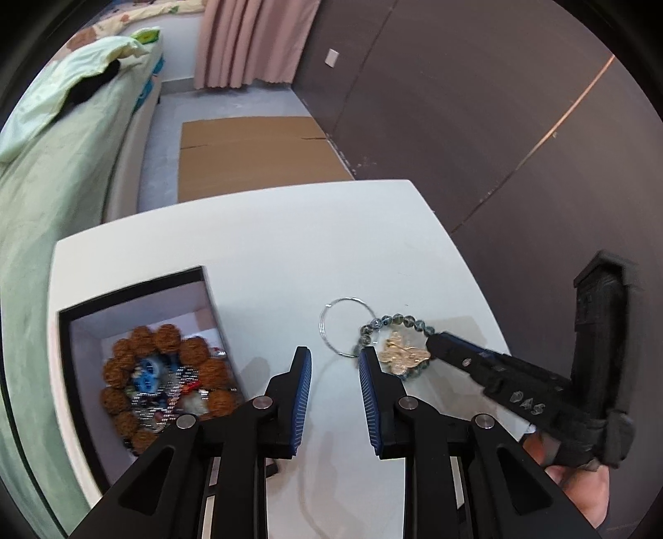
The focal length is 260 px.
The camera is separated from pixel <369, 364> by 103 mm.
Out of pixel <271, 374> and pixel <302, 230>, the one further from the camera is pixel <302, 230>.
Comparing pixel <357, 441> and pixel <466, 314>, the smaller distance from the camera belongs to pixel <357, 441>.
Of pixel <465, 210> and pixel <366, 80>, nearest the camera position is pixel <465, 210>.
